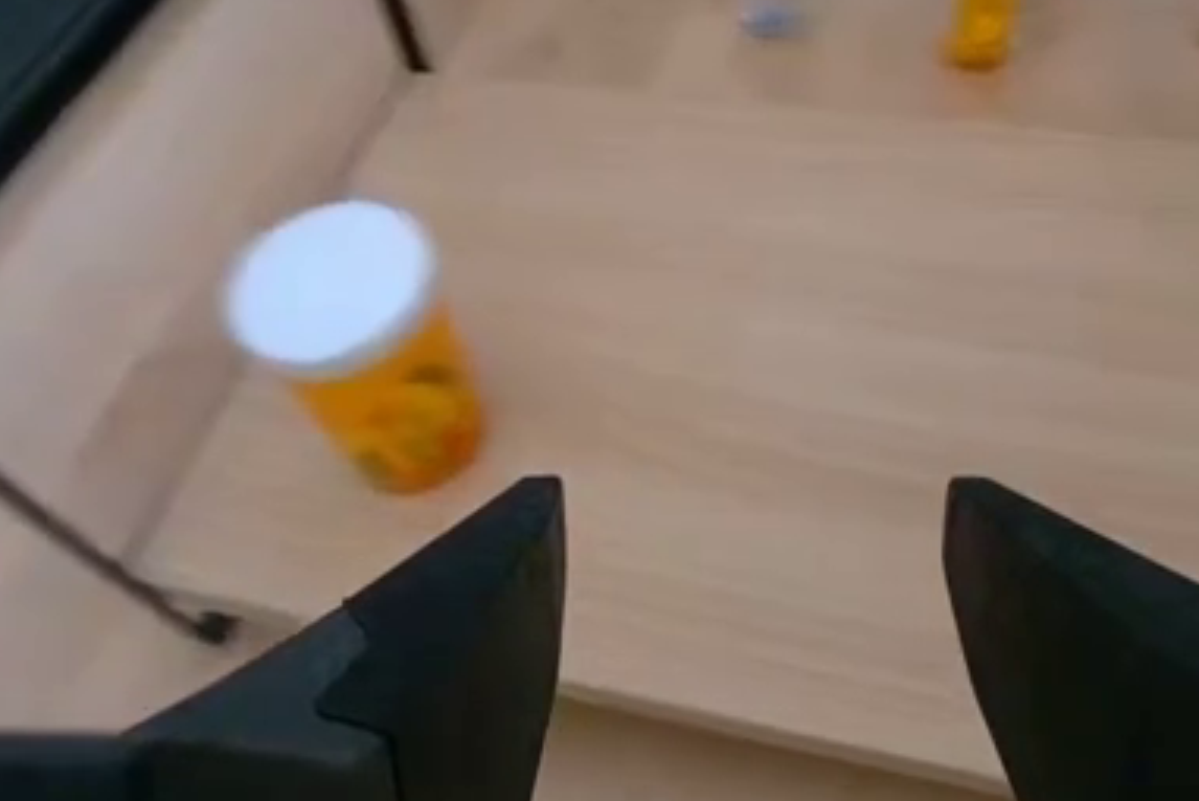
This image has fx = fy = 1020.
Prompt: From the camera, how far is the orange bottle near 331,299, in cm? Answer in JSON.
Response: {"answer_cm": 21.9}

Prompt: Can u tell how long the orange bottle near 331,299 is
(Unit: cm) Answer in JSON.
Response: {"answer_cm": 7.4}

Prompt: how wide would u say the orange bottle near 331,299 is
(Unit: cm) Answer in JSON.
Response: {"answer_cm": 4.2}

